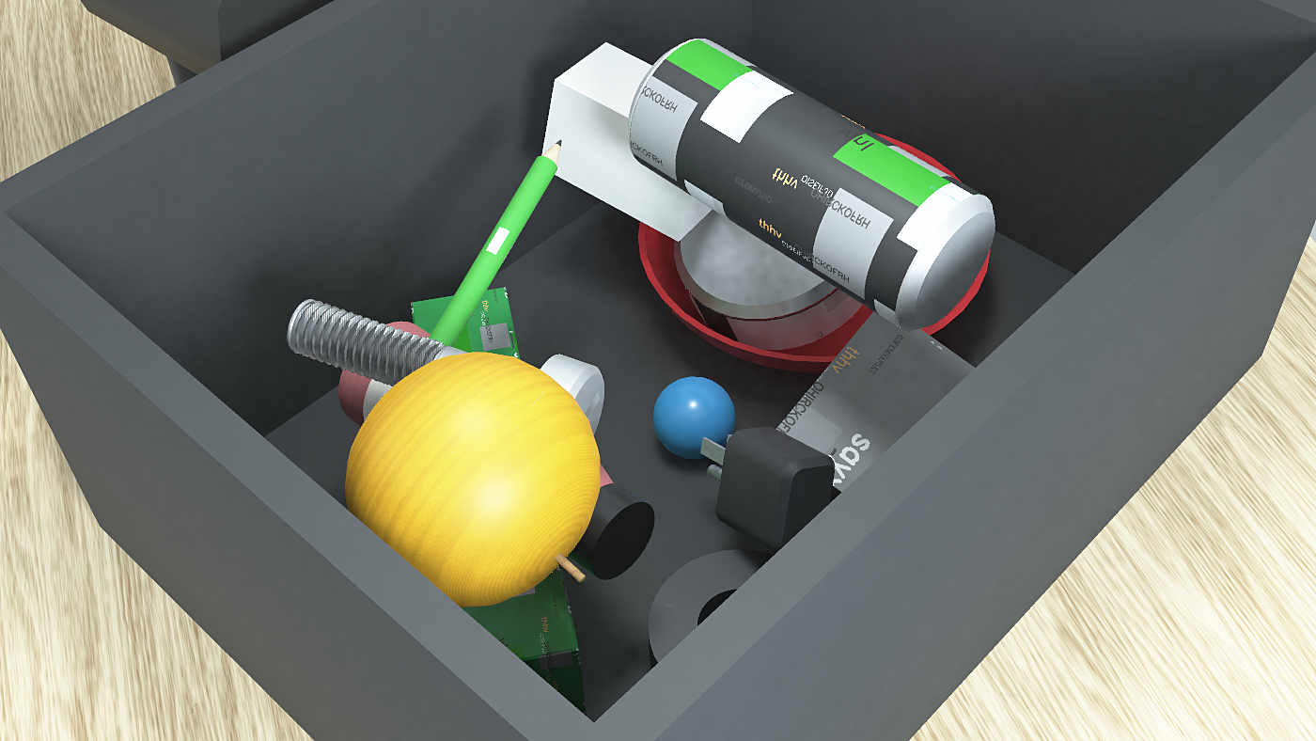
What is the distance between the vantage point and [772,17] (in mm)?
741

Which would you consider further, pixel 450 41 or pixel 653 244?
pixel 653 244

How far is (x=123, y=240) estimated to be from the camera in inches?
20.89

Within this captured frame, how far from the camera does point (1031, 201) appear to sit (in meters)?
0.687

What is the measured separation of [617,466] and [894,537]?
0.229 meters

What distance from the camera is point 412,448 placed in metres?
0.413

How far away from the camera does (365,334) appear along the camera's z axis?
508 millimetres

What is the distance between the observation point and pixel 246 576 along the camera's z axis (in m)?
0.472

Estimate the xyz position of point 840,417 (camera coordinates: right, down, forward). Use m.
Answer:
(0.071, 0.019, 0.586)

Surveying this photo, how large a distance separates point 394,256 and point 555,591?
0.612 feet

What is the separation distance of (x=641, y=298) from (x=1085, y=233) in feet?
0.662

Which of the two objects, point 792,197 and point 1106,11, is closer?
point 792,197

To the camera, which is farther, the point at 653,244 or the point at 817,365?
the point at 653,244

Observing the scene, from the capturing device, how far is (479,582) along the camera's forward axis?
1.382 feet

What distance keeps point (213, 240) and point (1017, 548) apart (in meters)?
0.313

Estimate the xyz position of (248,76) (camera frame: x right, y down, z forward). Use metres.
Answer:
(-0.146, -0.104, 0.535)

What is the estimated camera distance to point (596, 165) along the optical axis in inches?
24.56
